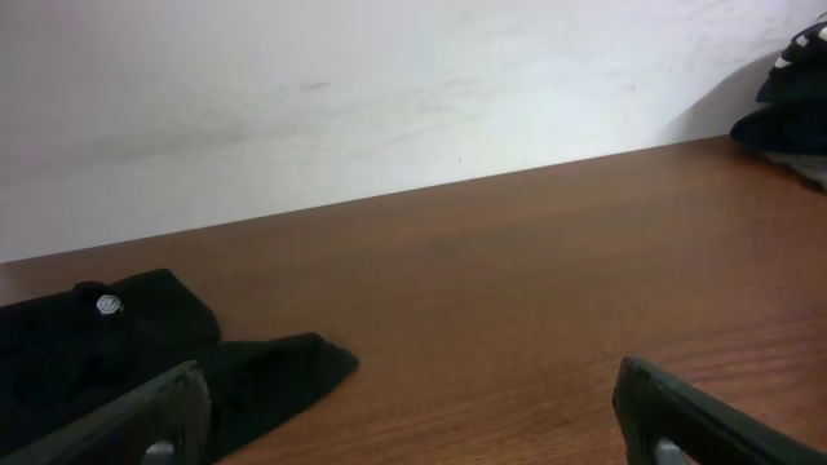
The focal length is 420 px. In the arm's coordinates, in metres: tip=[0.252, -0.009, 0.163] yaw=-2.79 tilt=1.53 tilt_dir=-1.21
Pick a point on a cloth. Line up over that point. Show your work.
Cloth: pixel (93, 337)
Where the gripper would land: below the image
Offset right in the image ≈ -0.269 m
Offset up in the image ≈ 0.176 m
Image right, in the arm's axes = (cos(yaw), sin(yaw)) = (cos(-2.79), sin(-2.79)) = (-0.939, -0.344)
Image up, in the arm's axes = (-sin(yaw), cos(yaw)) = (0.344, -0.939)
Move = offset right × image right + offset up × image up = -0.269 × (-0.939, -0.344) + 0.176 × (0.344, -0.939) = (0.313, -0.073) m
New position = tip + move = (0.252, -0.009) + (0.313, -0.073) = (0.565, -0.082) m
Distance to move = √(0.313² + (-0.073)²) = 0.321 m
Lined up before the move (within 0.02 m)? 0.321 ≥ 0.02, so no
